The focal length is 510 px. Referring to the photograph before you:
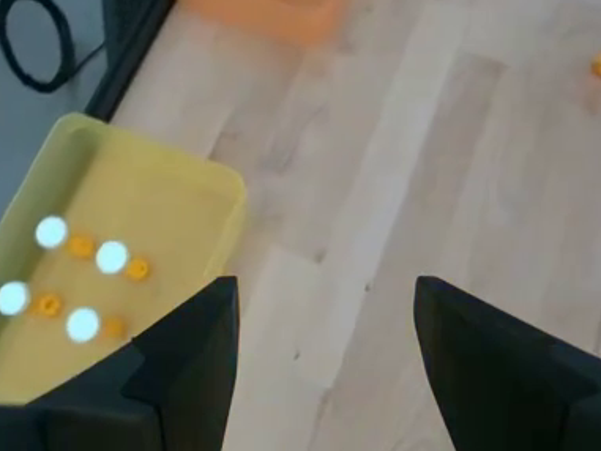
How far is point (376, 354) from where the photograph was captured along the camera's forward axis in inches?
17.19

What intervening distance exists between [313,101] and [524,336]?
0.446 m

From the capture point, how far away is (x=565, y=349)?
0.074 meters

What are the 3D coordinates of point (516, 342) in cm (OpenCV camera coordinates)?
(3.1, 1.7, 7.5)

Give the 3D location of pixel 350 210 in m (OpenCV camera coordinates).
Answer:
(0.046, -0.014, 0.471)

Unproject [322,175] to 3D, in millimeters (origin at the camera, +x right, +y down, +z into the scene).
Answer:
(20, -47, 481)

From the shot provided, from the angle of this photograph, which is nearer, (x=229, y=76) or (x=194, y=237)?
(x=194, y=237)

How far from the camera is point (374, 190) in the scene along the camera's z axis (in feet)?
1.557

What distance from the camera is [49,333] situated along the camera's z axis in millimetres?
457

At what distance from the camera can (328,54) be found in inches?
20.25

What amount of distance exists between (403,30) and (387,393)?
0.349m

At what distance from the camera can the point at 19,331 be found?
18.04 inches

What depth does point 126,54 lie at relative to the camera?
1.675 ft

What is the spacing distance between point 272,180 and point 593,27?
35.1cm

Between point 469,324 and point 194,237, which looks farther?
point 194,237

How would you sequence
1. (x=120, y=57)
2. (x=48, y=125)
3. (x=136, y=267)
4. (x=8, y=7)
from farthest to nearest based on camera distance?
(x=48, y=125)
(x=8, y=7)
(x=120, y=57)
(x=136, y=267)

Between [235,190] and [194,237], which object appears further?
[194,237]

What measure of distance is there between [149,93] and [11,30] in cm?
127.5

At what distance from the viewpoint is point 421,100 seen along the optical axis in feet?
1.623

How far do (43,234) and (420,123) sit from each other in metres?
0.352

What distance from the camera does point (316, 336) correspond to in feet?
1.455

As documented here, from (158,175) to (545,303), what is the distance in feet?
1.203

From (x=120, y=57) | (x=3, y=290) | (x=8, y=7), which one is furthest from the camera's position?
(x=8, y=7)
